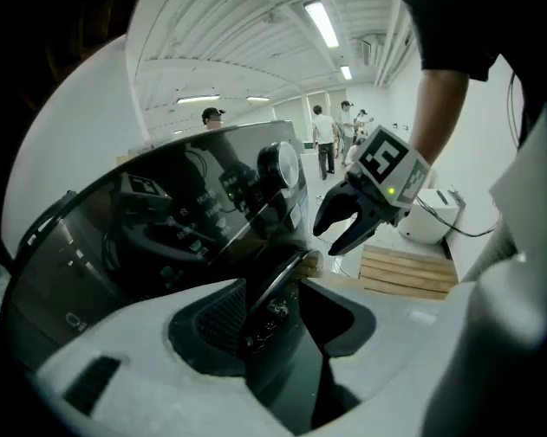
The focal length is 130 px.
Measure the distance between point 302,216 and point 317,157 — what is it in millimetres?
3036

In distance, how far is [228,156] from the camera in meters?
0.108

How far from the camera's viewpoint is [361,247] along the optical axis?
3.923ft

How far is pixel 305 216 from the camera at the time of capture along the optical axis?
28.3 centimetres

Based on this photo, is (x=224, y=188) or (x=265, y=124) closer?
(x=224, y=188)

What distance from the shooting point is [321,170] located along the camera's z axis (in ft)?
9.216

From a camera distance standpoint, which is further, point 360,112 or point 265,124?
point 360,112

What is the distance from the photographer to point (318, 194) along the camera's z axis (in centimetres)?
231.9

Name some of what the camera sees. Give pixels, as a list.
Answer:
- washing machine door (276, 290)

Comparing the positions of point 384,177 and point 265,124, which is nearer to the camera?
point 384,177

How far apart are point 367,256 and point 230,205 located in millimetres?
1314

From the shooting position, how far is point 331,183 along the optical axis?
2592 mm

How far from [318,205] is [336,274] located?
1.400 metres

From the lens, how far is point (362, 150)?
14.0 centimetres

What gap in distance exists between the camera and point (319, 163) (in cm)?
280.0

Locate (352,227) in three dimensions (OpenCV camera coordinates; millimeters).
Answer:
(119, 14, 181)

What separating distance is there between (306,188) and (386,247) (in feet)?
4.640

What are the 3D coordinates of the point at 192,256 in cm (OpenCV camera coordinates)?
(-6.2, 2.9, 8.9)
